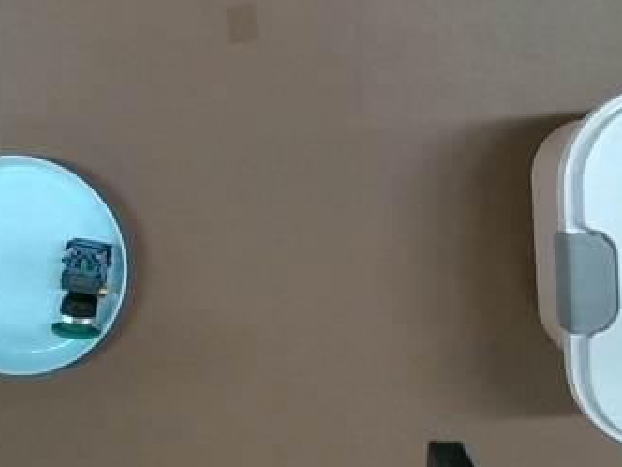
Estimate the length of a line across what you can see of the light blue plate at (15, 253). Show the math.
Physical span: about 18.3 cm
Opposite edges: (15, 156), (15, 374)
Span in the image = 374 - 156 = 218 px
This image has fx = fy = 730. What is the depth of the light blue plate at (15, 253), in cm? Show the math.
Depth = focal length * physical span / span in the image = 730 * 18.3 / 218 = 61.3 cm
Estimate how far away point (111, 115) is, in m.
0.603
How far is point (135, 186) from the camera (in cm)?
60.8
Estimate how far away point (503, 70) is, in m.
0.594
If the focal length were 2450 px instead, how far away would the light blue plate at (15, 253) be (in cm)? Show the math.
Depth = focal length * physical span / span in the image = 2450 * 18.3 / 218 = 205.7 cm
